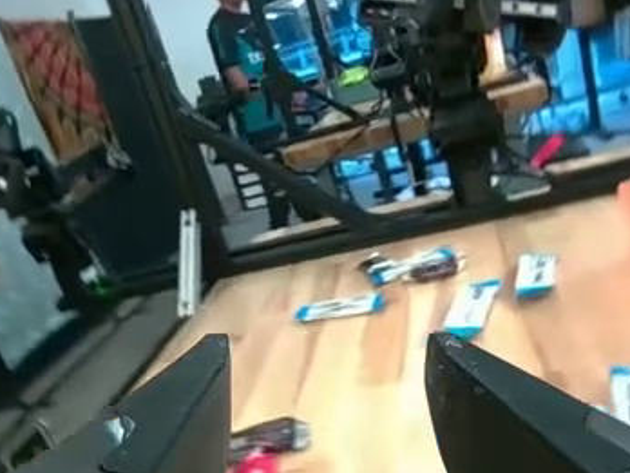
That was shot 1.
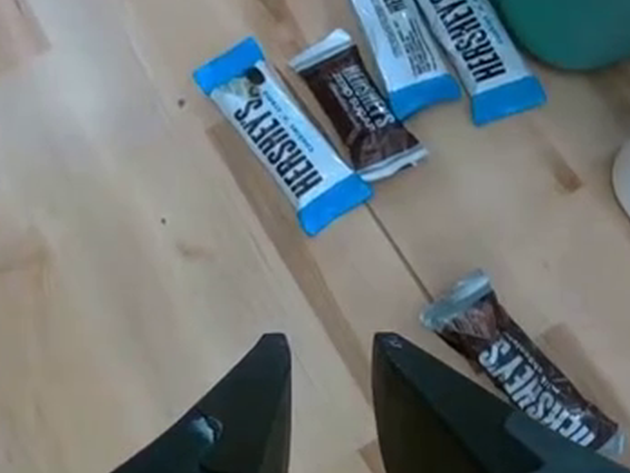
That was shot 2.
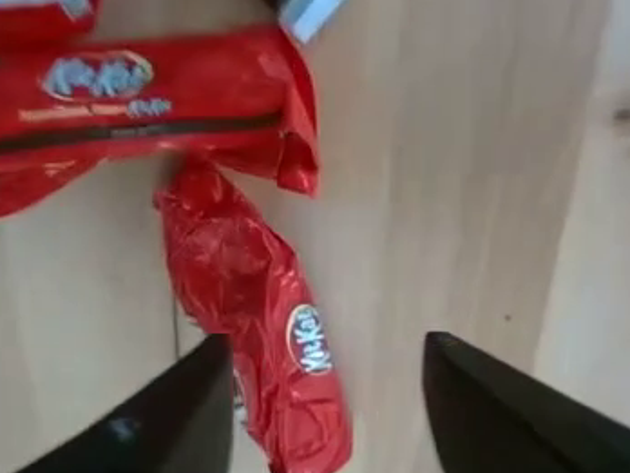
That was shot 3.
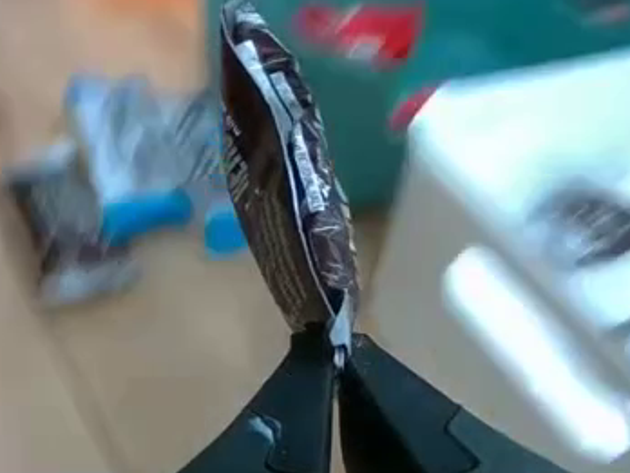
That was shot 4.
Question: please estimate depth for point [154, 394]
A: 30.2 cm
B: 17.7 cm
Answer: B: 17.7 cm

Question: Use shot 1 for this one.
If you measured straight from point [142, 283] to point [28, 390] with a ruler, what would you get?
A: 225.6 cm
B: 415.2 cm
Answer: A: 225.6 cm

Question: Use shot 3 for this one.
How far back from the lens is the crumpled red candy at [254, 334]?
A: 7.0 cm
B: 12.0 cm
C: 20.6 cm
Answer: B: 12.0 cm

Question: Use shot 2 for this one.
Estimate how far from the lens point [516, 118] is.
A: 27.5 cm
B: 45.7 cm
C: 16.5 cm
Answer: A: 27.5 cm

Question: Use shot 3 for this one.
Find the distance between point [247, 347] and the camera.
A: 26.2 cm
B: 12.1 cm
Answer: B: 12.1 cm

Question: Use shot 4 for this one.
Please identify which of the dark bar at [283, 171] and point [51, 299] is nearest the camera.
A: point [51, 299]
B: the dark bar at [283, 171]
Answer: B: the dark bar at [283, 171]

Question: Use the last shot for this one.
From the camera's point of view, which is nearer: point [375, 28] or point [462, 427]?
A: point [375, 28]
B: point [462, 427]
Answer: B: point [462, 427]

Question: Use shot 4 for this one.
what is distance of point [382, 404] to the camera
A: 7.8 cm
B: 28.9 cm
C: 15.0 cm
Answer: A: 7.8 cm

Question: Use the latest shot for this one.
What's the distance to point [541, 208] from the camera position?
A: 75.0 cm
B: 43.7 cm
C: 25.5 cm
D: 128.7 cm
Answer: C: 25.5 cm

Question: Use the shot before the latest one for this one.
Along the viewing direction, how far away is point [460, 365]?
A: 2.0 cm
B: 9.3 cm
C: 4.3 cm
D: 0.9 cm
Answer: B: 9.3 cm

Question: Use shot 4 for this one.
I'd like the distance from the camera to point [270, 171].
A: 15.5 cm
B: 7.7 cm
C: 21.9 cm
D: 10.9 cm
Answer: D: 10.9 cm

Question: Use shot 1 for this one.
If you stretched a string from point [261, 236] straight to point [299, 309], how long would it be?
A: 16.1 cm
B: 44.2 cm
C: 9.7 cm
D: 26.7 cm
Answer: D: 26.7 cm

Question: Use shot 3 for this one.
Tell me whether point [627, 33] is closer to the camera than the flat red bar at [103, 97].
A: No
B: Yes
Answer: A: No

